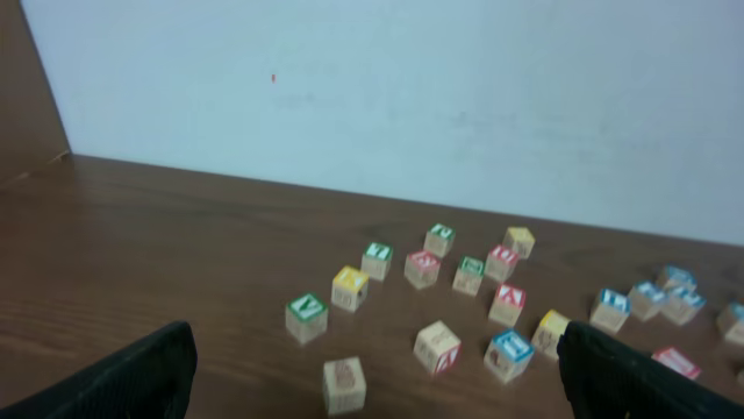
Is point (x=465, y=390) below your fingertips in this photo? Yes.
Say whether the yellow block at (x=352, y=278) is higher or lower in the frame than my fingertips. In the frame, the yellow block at (x=352, y=278) appears higher than the fingertips.
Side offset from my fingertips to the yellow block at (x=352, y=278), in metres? To line the gripper up with the yellow block at (x=352, y=278), it needs to move 0.023 m to the left.
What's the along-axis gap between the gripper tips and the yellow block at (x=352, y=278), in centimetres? In the gripper's forward direction, the gap from the tips to the yellow block at (x=352, y=278) measures 26.2 cm.
